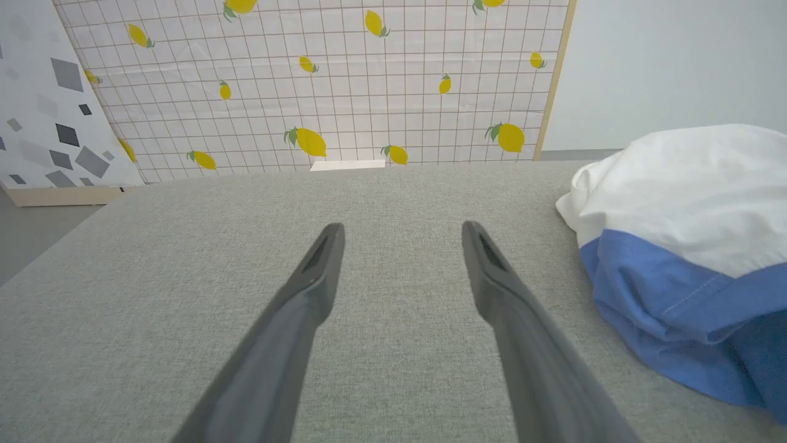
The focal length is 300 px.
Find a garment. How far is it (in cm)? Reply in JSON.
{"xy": [683, 202], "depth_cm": 17.9}
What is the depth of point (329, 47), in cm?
74.7
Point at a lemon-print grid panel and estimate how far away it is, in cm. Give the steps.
Pixel: (344, 86)
Opposite edges: (94, 91), (548, 91)
Span in pixels = 548 - 94 = 454 px
Physical span: about 124.4 cm
Depth = focal length * physical span / span in pixels = 300 * 124.4 / 454 = 82.2 cm
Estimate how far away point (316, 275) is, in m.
0.08
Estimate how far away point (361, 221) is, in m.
0.29
